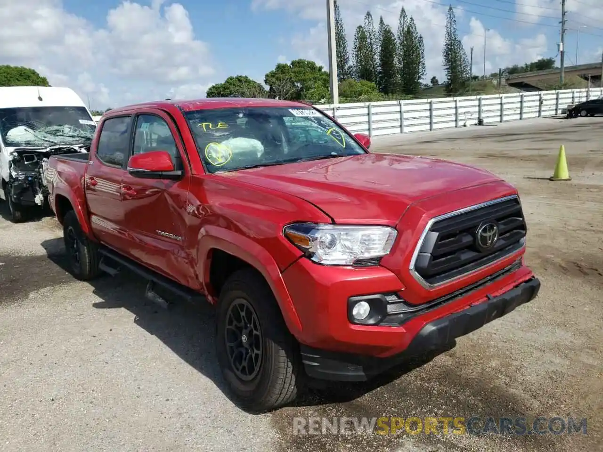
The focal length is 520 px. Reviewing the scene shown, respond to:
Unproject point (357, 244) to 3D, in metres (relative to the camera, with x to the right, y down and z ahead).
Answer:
(0.28, 0.09, 2.58)

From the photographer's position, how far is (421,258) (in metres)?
2.60

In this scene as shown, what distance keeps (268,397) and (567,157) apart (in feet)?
48.0

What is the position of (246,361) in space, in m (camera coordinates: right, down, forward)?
(-0.34, 0.83, 3.18)

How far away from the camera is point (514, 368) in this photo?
3.49 metres

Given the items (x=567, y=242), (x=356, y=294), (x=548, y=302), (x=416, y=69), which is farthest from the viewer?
(x=416, y=69)

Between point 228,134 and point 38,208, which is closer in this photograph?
point 228,134

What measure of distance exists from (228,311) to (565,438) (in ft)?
6.62

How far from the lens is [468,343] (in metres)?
3.90

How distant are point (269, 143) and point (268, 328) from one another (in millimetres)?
1627

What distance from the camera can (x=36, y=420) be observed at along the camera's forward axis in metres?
3.18

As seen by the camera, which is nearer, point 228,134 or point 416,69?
point 228,134

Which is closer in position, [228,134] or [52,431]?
[52,431]

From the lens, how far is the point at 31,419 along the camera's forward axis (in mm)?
3189

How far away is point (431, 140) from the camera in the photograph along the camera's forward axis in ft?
85.1

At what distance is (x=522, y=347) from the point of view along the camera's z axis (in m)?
3.78

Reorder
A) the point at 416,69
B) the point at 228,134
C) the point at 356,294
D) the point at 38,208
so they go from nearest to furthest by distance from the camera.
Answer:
1. the point at 356,294
2. the point at 228,134
3. the point at 38,208
4. the point at 416,69

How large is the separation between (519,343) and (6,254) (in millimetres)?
6810

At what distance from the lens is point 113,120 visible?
16.6 ft

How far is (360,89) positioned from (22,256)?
58866 millimetres

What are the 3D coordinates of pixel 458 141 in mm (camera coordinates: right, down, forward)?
(7242, -3932, 23906)

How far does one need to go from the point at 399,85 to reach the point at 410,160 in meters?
77.6

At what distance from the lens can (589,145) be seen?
18.3 meters
